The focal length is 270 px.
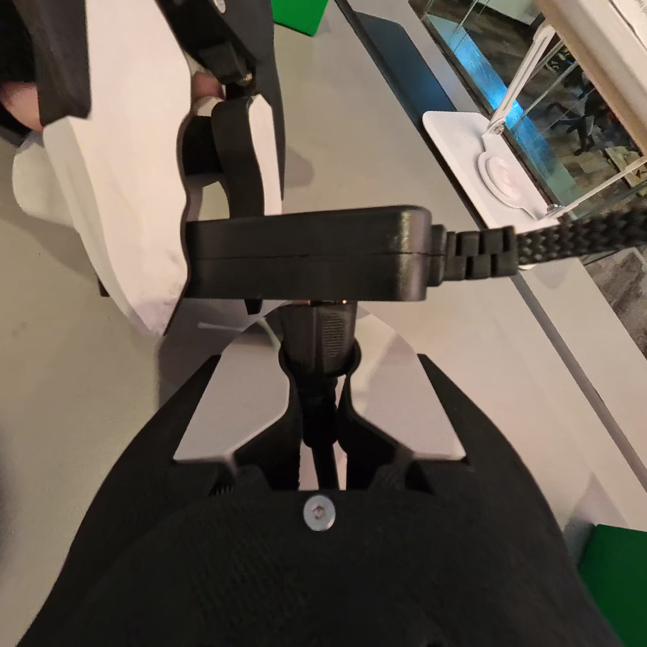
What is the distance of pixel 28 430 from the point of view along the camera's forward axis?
11.2 centimetres

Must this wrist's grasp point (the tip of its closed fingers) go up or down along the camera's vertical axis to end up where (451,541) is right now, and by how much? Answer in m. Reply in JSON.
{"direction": "down", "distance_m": 0.043}

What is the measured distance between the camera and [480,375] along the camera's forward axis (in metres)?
0.228

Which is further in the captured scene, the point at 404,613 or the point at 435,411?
the point at 435,411

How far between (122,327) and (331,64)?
335 millimetres

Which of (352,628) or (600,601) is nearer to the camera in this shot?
(352,628)

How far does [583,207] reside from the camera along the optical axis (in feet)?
8.495

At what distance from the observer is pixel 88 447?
0.118m

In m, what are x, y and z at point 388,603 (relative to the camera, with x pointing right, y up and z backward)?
(0.010, -0.041, -0.040)

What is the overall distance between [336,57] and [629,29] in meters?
0.242

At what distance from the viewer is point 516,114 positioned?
266.2 centimetres

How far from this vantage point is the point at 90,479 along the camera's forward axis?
0.376ft

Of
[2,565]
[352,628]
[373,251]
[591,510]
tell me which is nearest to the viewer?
[352,628]

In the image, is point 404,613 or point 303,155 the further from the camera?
point 303,155

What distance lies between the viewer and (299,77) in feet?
0.853

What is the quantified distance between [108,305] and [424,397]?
0.504 ft

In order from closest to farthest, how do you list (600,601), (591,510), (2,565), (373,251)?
(373,251) → (2,565) → (600,601) → (591,510)

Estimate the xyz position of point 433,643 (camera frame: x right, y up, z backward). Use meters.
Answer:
(0.015, -0.044, -0.037)

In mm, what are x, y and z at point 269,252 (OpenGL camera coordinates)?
(-15, 20, -77)

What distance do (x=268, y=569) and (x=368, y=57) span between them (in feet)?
1.504

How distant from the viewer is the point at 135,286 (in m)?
0.075

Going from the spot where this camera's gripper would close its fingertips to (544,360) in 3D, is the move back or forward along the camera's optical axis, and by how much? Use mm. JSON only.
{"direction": "forward", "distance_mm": 125}

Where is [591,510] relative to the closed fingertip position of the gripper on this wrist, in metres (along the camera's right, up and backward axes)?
(0.226, -0.164, -0.083)

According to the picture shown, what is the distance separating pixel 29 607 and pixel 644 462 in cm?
48.1

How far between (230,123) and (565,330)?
378 millimetres

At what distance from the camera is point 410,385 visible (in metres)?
0.083

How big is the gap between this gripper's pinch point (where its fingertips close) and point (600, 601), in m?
0.260
